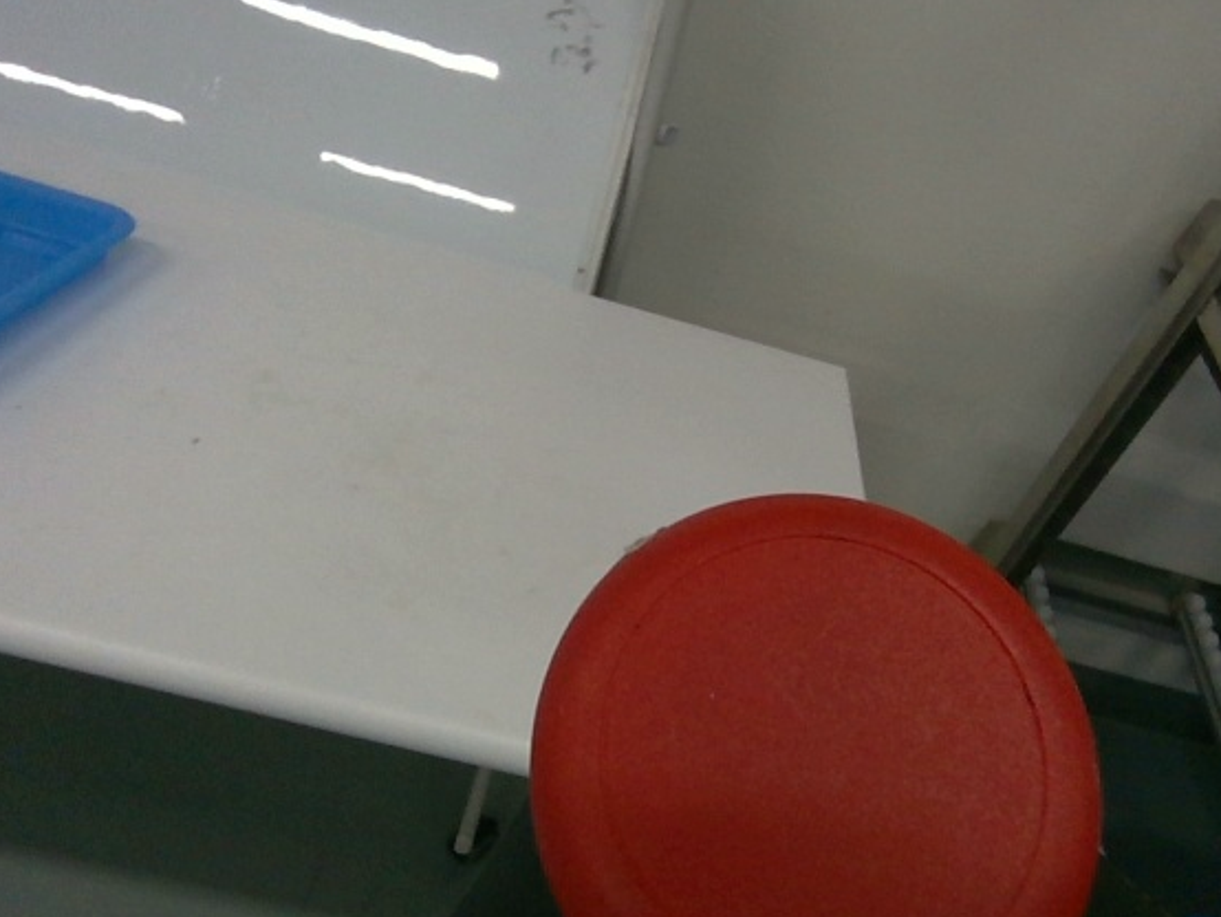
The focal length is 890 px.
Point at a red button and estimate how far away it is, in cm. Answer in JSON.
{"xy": [816, 763], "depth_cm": 6.4}
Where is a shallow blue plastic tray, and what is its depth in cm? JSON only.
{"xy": [27, 239], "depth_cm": 64.9}
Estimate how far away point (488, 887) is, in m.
0.066
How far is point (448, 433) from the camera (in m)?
0.621
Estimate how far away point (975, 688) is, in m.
0.064
